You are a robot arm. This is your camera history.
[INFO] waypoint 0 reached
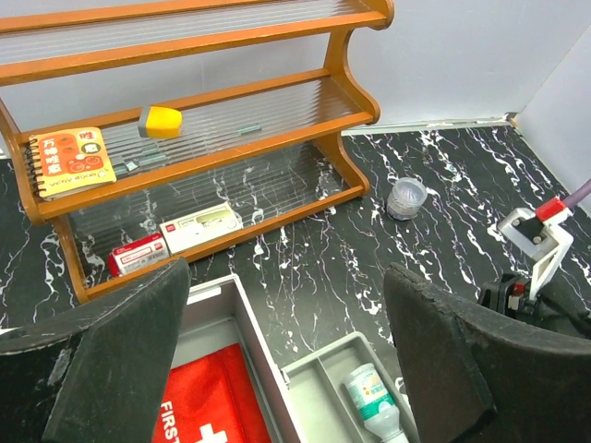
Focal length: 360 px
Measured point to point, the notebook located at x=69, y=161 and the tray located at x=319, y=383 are 41.2 centimetres apart.
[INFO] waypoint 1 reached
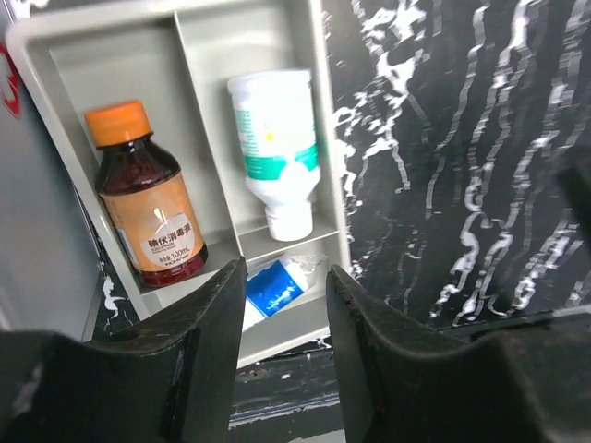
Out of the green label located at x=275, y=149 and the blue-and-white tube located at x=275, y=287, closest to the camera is the green label.
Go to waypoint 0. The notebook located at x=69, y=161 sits 42.3 centimetres from the camera.
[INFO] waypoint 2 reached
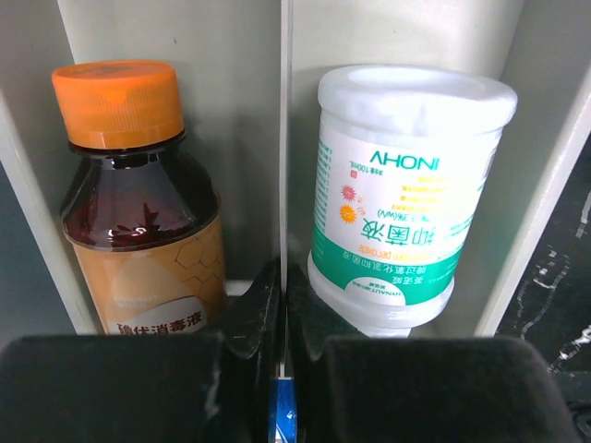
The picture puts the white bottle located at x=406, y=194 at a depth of 10.8 centimetres.
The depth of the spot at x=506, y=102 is 10.1 centimetres.
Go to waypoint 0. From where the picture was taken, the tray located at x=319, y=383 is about 47.0 centimetres away.
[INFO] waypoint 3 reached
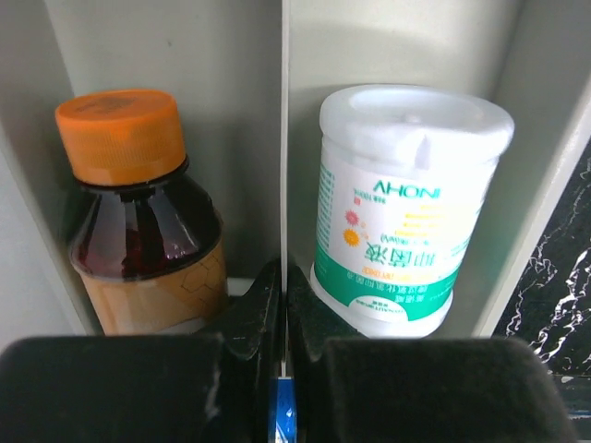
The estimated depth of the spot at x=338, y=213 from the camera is 11.8 centimetres.
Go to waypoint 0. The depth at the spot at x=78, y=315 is 8.8 centimetres.
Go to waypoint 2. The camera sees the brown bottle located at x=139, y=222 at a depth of 11.3 centimetres.
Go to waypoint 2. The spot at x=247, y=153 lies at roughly 16.1 centimetres from the camera.
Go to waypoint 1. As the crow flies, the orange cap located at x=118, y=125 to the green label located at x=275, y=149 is 7.9 centimetres.
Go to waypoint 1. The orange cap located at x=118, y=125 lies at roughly 17.4 centimetres from the camera.
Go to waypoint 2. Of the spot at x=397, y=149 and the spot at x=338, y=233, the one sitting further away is the spot at x=338, y=233.
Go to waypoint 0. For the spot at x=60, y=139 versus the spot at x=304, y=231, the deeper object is the spot at x=304, y=231.
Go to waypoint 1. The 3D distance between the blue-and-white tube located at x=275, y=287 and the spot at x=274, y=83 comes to 13.4 centimetres.
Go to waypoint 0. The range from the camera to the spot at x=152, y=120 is 47.0 centimetres.
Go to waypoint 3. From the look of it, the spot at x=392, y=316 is 12.9 centimetres from the camera.
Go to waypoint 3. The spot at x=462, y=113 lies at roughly 10.7 centimetres from the camera.
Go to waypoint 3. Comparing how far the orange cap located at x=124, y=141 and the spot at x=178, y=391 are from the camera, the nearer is the spot at x=178, y=391.
